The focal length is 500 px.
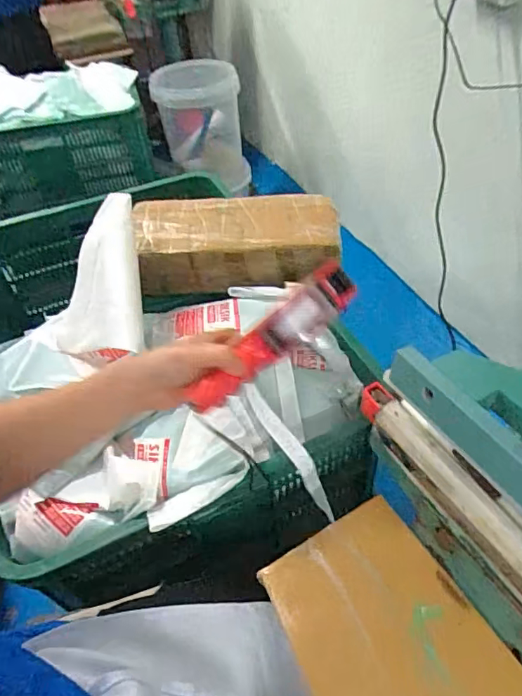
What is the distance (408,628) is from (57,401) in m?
0.38

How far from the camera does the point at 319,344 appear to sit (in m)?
0.79

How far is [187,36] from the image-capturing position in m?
1.70

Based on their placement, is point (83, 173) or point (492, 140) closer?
point (492, 140)

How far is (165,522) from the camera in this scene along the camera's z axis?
0.53 meters

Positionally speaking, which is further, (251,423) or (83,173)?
(83,173)

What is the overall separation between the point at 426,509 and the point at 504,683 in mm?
165

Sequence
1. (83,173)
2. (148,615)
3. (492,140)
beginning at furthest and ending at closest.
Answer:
(83,173), (492,140), (148,615)

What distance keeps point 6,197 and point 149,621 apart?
124.5cm

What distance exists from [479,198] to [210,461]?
38.73 inches

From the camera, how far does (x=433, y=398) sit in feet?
1.34

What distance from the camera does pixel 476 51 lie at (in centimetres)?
113.2

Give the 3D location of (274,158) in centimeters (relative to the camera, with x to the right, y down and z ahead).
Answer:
(6.4, -76.0, 214.1)

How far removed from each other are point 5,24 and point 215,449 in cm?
138.0

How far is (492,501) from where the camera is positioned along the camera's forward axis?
0.41m

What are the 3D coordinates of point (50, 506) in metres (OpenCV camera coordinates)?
(-0.236, 0.182, 0.577)

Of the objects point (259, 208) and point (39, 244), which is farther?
point (39, 244)

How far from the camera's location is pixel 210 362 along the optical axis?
48.2 centimetres

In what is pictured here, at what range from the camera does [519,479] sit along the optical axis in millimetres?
345

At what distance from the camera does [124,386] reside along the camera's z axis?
0.47 meters

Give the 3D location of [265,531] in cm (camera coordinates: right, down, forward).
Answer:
(0.8, 27.2, 71.7)

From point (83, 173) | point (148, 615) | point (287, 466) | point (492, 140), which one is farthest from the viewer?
point (83, 173)

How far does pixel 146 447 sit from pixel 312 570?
0.25 meters
